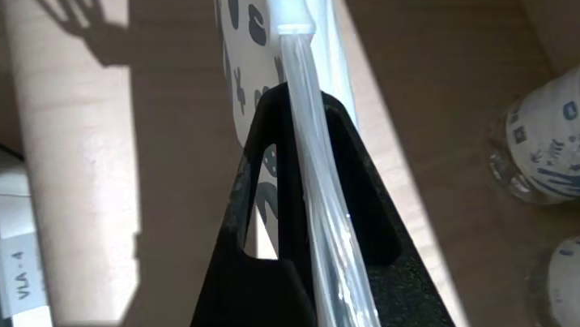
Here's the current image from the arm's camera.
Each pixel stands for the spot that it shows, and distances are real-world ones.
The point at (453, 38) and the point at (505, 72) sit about 2 in from each other.
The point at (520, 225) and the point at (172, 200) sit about 8 in from each other.
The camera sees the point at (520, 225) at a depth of 13 in.
